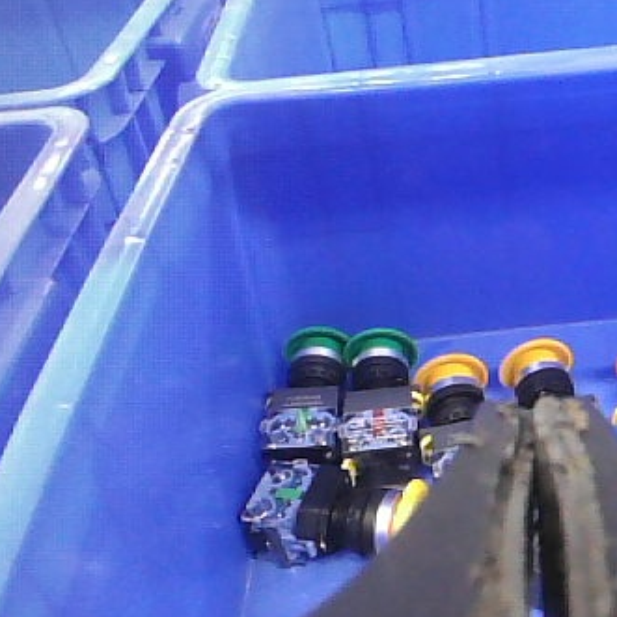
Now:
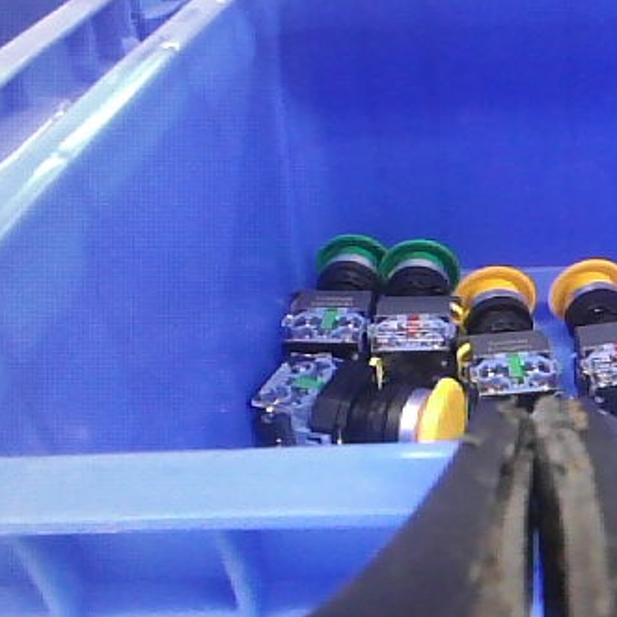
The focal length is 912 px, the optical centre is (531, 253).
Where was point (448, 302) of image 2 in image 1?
[409, 393]
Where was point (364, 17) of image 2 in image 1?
[310, 138]
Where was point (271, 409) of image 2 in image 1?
[258, 521]
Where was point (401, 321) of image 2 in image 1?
[368, 418]
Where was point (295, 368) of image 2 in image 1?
[276, 477]
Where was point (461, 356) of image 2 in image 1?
[424, 447]
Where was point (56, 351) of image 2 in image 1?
[84, 575]
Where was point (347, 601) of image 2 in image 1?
on the gripper
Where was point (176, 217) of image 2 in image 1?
[162, 392]
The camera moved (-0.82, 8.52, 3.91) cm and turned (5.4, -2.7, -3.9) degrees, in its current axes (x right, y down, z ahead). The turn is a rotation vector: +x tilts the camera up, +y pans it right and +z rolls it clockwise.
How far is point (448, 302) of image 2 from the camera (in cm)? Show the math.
Match in image 1: (409, 393)
Lens distortion: small
Corrected for the turn = (409, 393) rotated by (-5.4, 2.7, 3.9) degrees = (438, 474)
Shift in y = 474 - 302 = 172 px
Pixels from centre = 474 - 253 = 221 px
Depth = (focal length * move down - pixels from centre * move ahead) / shift = (912 * 8.52 - 221 * 3.91) / 172 = (7770.24 - 864.11) / 172 = 6906.13 / 172 = 40.2 cm
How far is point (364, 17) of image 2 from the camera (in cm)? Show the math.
Match in image 1: (310, 138)
Lens distortion: small
Corrected for the turn = (310, 138) rotated by (-5.4, 2.7, 3.9) degrees = (362, 212)
Shift in y = 212 - 17 = 195 px
Pixels from centre = 212 - 253 = -41 px
Depth = (focal length * move down - pixels from centre * move ahead) / shift = (912 * 8.52 - (-41) * 3.91) / 195 = (7770.24 - (-160.31)) / 195 = 7930.55 / 195 = 40.7 cm
